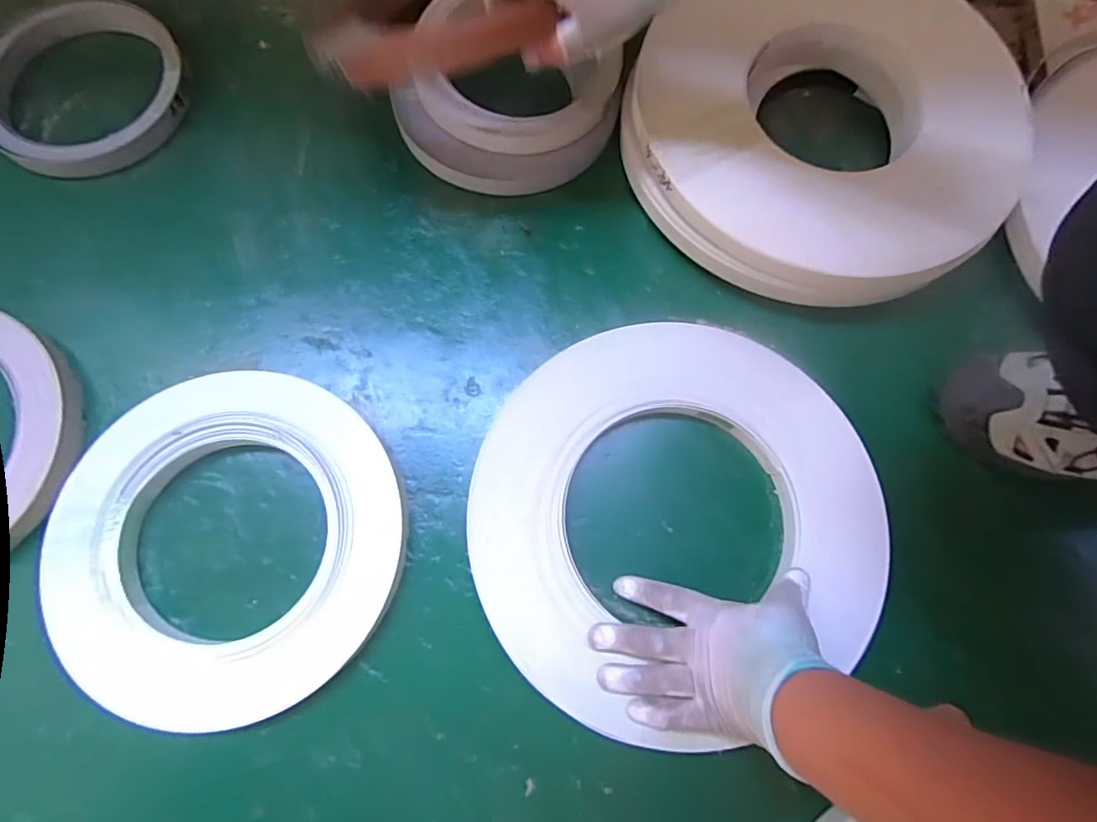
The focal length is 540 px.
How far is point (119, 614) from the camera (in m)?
0.434
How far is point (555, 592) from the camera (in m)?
0.452
